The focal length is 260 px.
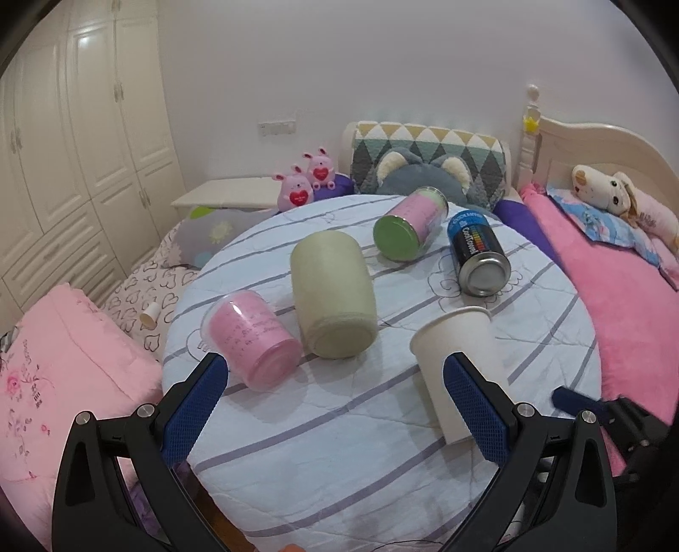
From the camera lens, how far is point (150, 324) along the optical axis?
2.710 ft

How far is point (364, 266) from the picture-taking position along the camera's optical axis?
25.1 centimetres

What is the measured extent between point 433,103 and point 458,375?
122.7 centimetres

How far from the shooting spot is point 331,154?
1246 mm

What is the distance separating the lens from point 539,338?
0.21 m

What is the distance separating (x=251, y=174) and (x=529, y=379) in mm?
1656

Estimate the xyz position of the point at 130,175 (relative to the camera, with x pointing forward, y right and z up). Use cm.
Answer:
(124.9, -135.0, 68.9)

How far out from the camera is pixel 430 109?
93.5 centimetres

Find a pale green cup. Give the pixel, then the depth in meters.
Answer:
(335, 293), 0.208 meters

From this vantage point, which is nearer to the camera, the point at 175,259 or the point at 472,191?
the point at 472,191

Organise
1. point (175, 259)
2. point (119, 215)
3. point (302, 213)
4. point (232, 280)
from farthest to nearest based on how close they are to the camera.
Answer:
point (119, 215) > point (175, 259) > point (302, 213) > point (232, 280)

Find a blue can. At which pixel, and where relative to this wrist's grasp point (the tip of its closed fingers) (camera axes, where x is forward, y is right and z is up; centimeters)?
(480, 255), offset (11.3, 15.5, 6.0)

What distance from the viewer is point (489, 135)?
900 mm

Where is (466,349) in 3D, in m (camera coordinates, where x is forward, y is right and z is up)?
(0.157, 0.090, -0.048)

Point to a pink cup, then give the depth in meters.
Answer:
(255, 340), 0.183 meters

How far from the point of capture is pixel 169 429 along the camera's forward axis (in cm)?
5.8

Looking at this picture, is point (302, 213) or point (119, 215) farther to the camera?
point (119, 215)

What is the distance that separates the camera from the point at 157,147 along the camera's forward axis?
1.38 meters

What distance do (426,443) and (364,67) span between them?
1.32 meters

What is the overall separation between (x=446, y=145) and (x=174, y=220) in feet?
6.15
